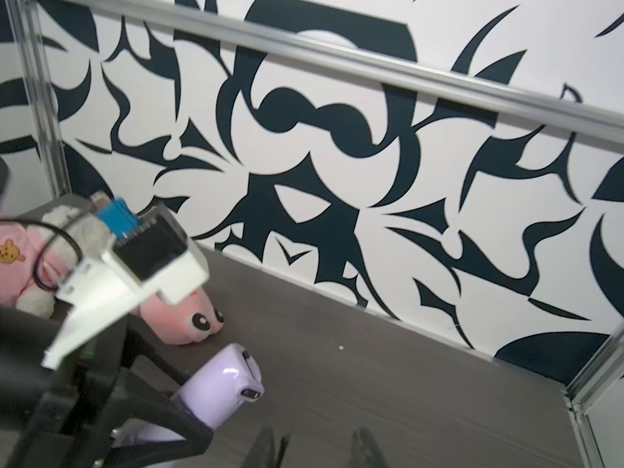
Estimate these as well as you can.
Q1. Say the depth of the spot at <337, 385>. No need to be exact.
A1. 545 mm

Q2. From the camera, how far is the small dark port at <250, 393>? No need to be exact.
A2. 241 mm

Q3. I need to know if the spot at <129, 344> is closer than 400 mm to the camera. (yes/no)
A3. yes

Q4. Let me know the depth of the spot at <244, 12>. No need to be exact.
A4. 571 mm

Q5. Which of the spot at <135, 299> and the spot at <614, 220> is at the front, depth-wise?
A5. the spot at <135, 299>

